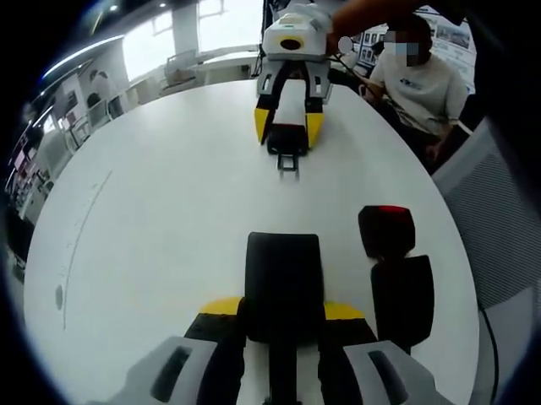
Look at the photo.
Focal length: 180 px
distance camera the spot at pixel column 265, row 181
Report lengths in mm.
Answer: about 193 millimetres
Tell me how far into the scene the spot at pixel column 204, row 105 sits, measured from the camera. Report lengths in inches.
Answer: about 13.4 inches
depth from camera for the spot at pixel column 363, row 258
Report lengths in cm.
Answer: about 14.4 centimetres
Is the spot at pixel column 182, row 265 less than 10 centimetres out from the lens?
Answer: no
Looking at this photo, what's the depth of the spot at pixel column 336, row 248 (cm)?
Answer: about 15.0 centimetres
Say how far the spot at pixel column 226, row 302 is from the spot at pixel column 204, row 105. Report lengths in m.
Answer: about 0.426 metres
